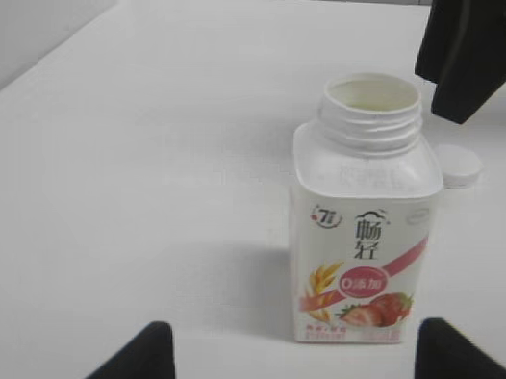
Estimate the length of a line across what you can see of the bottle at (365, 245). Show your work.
Physical span ≈ 12.7 cm
Endpoints: (364, 341), (367, 73)
Span in the image = sqrt((367 - 364)^2 + (341 - 73)^2) = 268 px
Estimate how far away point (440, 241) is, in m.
0.302
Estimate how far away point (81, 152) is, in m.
0.362
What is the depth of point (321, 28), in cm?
56.2
